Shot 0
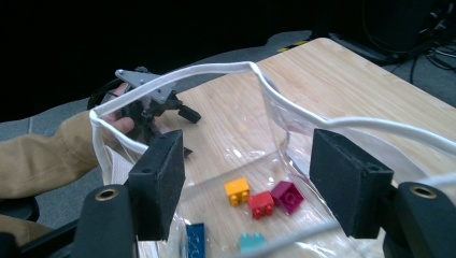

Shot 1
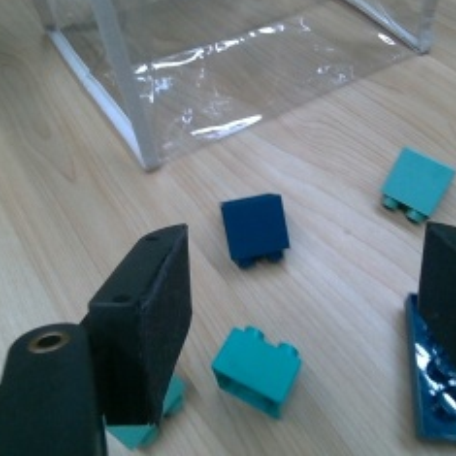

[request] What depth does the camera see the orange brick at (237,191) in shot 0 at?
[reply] I'd say 0.316 m.
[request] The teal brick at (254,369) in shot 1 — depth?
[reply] About 0.165 m from the camera.
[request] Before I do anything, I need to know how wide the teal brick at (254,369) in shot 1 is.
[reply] Approximately 0.031 m.
